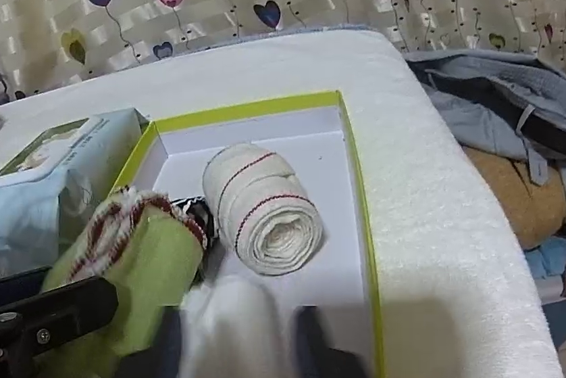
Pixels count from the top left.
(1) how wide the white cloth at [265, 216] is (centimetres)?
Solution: ~4.6 cm
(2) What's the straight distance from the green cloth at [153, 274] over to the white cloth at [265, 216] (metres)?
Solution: ~0.056 m
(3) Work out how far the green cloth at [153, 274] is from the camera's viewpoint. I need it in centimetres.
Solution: ~17.6 cm
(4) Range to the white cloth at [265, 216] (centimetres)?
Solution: ~18.9 cm
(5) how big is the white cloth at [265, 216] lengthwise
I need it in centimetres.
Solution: ~7.7 cm
